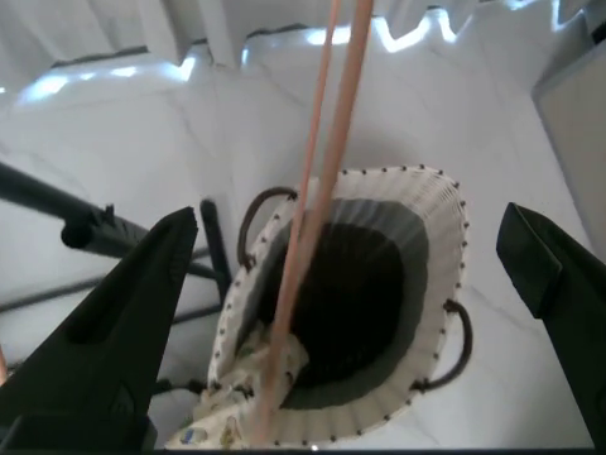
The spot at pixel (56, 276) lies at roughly 104 centimeters from the camera.
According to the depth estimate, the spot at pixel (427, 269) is 77 centimeters from the camera.
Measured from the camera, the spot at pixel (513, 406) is 104 centimeters away.
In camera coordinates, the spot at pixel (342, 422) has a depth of 62 centimeters.
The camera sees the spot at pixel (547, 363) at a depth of 106 centimeters.
